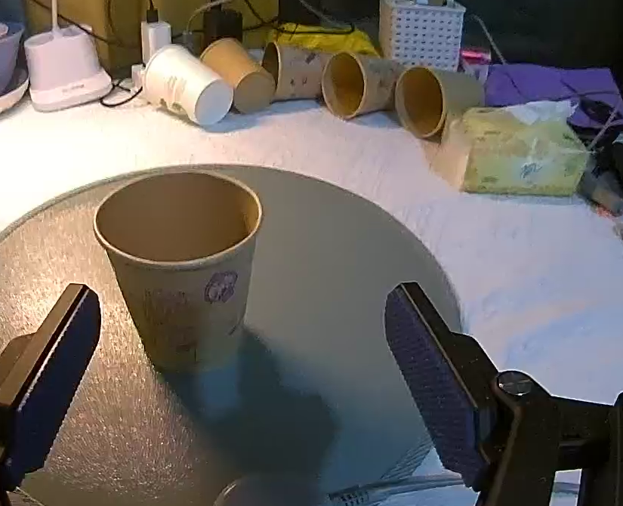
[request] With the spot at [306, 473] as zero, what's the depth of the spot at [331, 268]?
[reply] 10.8 centimeters.
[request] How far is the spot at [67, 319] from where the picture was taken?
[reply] 9.6 centimeters.
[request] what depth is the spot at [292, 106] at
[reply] 50.7 centimeters.
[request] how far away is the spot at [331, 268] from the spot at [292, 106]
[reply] 27.4 centimeters.
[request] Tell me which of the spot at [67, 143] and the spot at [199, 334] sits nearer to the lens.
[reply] The spot at [199, 334].
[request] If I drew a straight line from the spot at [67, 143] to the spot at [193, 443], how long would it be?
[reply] 34.1 centimeters.
